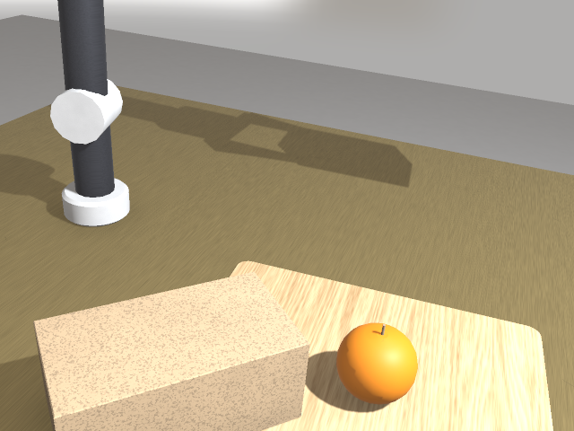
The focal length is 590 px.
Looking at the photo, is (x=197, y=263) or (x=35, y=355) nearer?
(x=35, y=355)

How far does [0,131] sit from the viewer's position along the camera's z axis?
99.1cm

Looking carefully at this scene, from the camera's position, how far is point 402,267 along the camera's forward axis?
722mm

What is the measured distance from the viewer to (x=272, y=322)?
481 millimetres

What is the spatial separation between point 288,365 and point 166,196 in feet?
1.423

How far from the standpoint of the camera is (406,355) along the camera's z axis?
1.635 ft

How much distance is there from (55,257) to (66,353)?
279 mm

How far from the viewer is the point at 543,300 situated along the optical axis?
0.685m

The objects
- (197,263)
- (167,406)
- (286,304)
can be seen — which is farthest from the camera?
(197,263)

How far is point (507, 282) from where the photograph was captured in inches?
27.99

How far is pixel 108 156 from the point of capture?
2.408 ft

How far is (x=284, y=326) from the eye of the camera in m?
0.478

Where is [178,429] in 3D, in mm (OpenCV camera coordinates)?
(-82, 160, 440)

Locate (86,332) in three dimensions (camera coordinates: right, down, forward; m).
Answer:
(-0.155, 0.090, 0.453)

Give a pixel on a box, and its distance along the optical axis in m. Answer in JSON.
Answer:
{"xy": [176, 362], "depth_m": 0.433}

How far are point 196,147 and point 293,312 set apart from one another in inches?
17.86

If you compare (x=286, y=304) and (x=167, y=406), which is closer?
(x=167, y=406)

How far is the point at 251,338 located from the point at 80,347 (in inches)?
5.08
